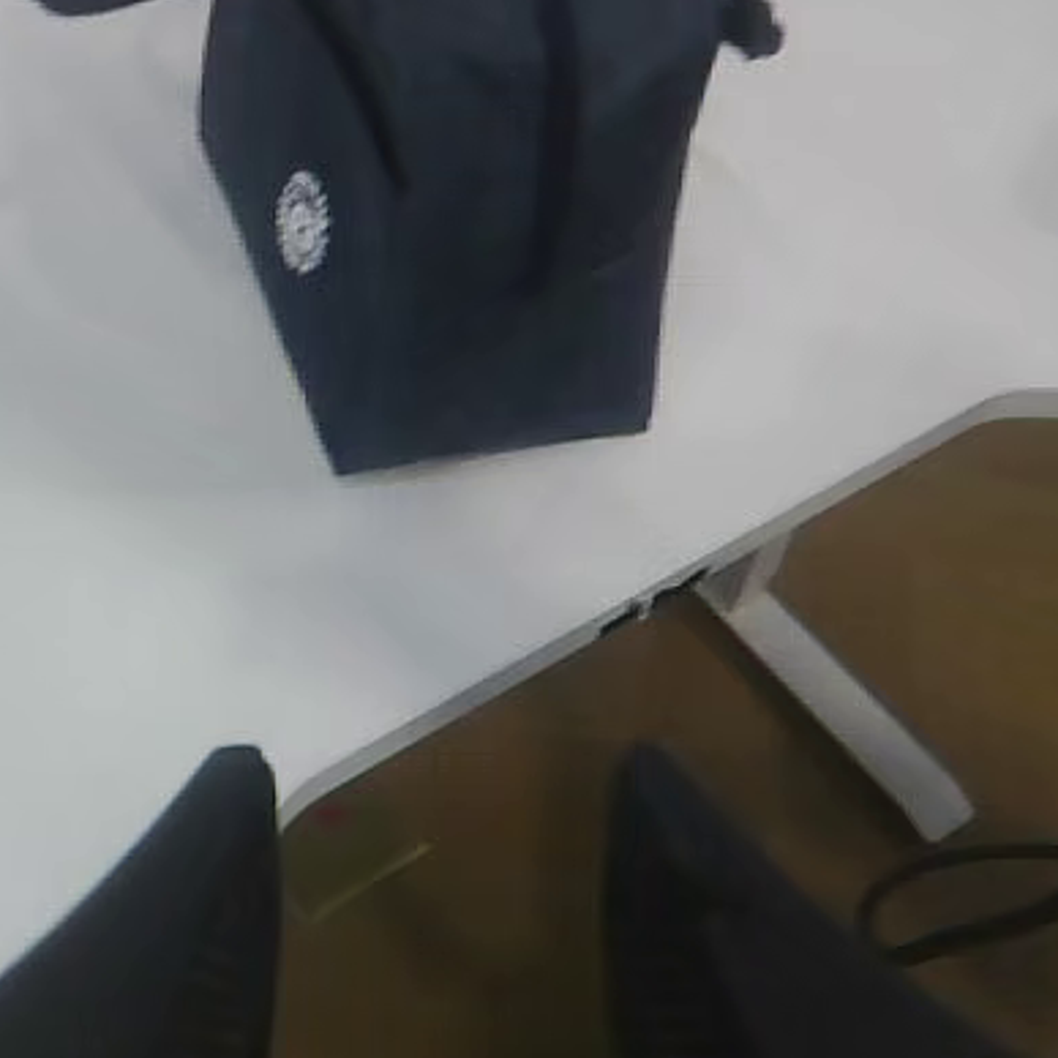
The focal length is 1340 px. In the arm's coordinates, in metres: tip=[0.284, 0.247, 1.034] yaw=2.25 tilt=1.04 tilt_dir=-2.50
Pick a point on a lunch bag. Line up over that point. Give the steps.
Lunch bag: at (462, 175)
Where the gripper would land: below the image
Gap right in the image ≈ 0.014 m
Gap up in the image ≈ 0.242 m
Image right, in the arm's axes = (cos(yaw), sin(yaw)) = (cos(2.25), sin(2.25)) = (-0.628, 0.778)
Image up, in the arm's axes = (-sin(yaw), cos(yaw)) = (-0.778, -0.628)
Move = gap right × image right + gap up × image up = 0.014 × (-0.628, 0.778) + 0.242 × (-0.778, -0.628) = (-0.197, -0.141) m
Goal = tip + move = (0.284, 0.247) + (-0.197, -0.141) = (0.087, 0.106) m
Distance to move = √((-0.197)² + (-0.141)²) = 0.242 m
Lined up already (within 0.02 m)? 0.242 ≥ 0.02, so no
